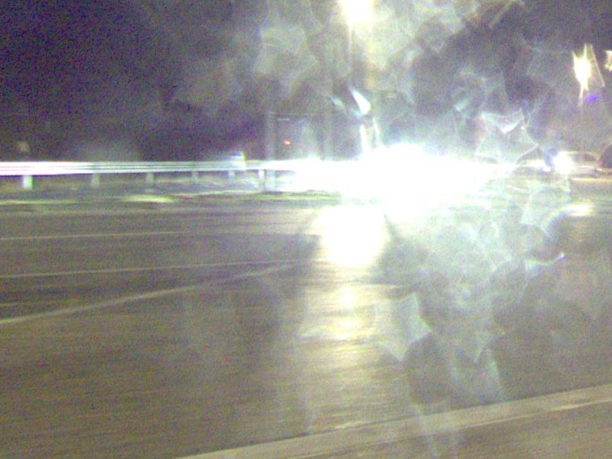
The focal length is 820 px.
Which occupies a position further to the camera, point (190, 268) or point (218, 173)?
point (218, 173)

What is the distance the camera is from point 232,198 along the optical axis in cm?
1637

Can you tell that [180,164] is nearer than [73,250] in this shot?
No

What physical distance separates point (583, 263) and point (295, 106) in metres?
11.3

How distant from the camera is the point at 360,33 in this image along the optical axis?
744 inches

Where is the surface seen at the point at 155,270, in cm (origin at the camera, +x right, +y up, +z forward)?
(-147, -37, 896)

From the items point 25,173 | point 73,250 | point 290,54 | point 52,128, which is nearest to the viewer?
point 73,250

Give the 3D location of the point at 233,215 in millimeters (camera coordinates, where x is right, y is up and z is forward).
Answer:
(-1117, 235, 13851)

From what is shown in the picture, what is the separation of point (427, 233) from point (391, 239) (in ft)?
2.57

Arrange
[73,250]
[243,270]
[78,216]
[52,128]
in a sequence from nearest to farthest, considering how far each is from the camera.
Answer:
[243,270] < [73,250] < [78,216] < [52,128]

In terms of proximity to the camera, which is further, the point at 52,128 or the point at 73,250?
the point at 52,128

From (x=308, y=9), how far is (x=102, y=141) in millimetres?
14570

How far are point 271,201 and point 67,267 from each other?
774 cm

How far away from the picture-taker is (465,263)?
9045 millimetres

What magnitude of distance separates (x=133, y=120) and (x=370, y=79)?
59.7ft

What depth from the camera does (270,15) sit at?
61.7ft

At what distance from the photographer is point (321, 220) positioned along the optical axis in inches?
521

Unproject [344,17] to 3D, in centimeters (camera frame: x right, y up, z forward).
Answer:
(86, 464, 1877)

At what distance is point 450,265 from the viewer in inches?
350

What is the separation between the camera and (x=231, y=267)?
890 cm

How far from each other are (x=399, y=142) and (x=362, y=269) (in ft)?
104

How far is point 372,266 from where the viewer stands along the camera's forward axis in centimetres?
889

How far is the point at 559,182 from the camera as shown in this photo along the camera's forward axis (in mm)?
23465
